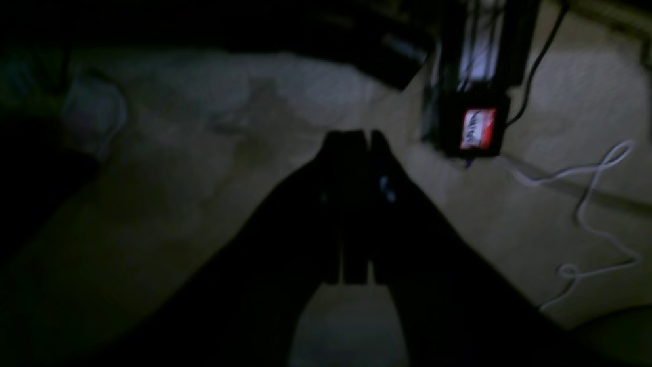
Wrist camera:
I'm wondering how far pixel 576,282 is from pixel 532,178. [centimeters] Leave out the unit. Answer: 29.1
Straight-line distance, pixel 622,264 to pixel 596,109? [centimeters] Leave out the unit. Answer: 35.7
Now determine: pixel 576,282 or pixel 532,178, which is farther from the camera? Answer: pixel 576,282
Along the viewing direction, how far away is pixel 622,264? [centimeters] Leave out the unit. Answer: 64.7
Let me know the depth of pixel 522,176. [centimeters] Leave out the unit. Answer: 56.7
